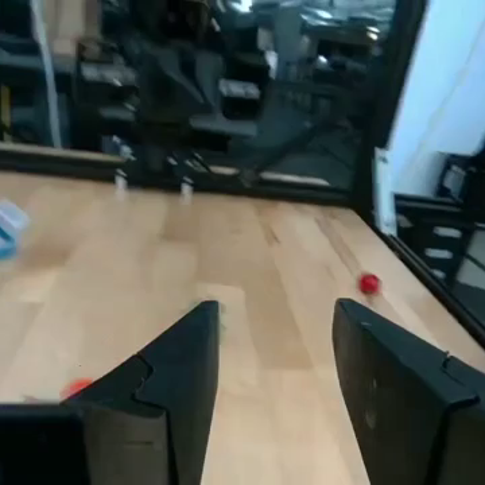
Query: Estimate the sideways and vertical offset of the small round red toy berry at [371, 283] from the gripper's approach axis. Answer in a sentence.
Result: Go 0.14 meters right and 0.15 meters down.
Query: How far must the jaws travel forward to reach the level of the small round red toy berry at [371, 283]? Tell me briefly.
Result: Approximately 0.35 meters.
